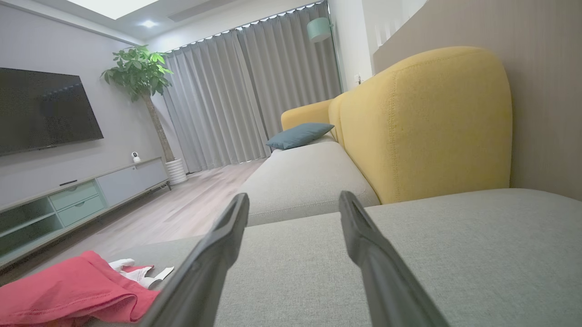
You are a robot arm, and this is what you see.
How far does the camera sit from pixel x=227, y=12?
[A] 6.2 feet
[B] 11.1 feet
[B] 11.1 feet
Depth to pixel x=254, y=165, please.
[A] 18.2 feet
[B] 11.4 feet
[B] 11.4 feet
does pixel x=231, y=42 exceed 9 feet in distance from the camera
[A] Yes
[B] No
[A] Yes
